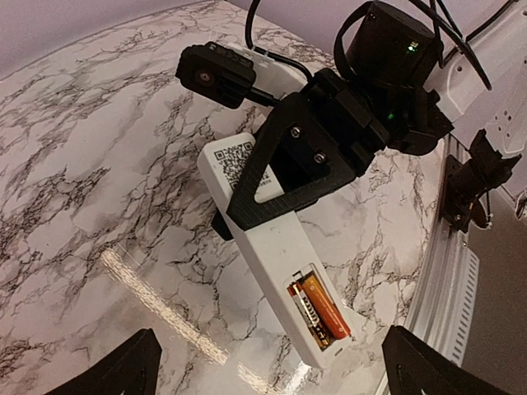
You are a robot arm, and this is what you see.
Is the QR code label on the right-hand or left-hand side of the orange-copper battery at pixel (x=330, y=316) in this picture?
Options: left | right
left
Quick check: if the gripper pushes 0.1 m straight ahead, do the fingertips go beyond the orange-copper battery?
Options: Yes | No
Yes
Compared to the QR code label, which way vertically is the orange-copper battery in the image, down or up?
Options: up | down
down
